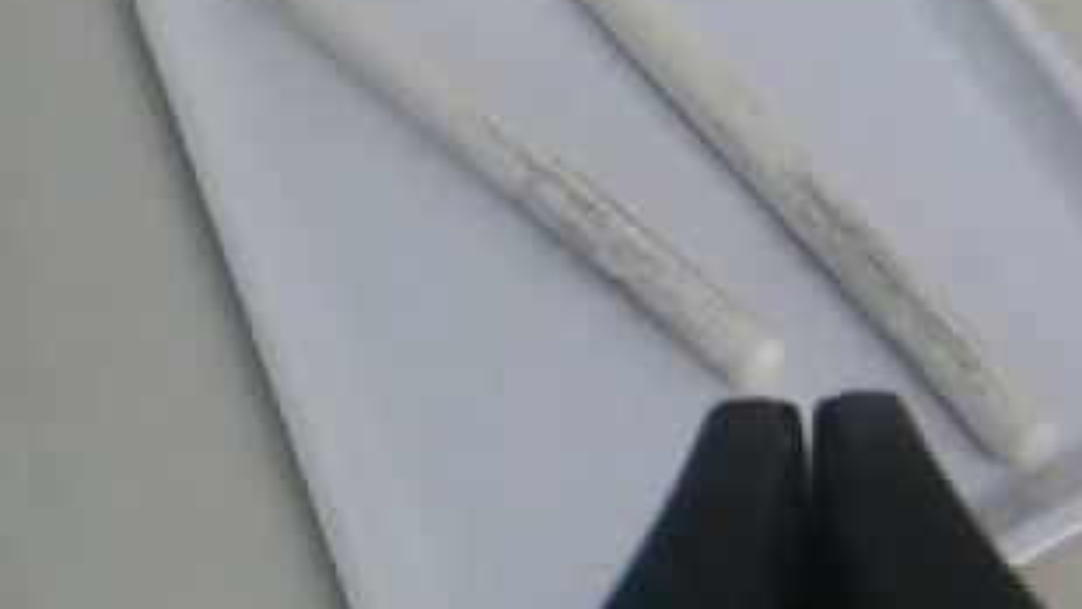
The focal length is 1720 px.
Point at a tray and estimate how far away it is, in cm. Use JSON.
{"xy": [400, 435], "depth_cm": 38.0}
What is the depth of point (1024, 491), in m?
0.36
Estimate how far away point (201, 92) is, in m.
0.44
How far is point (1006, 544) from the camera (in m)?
0.35
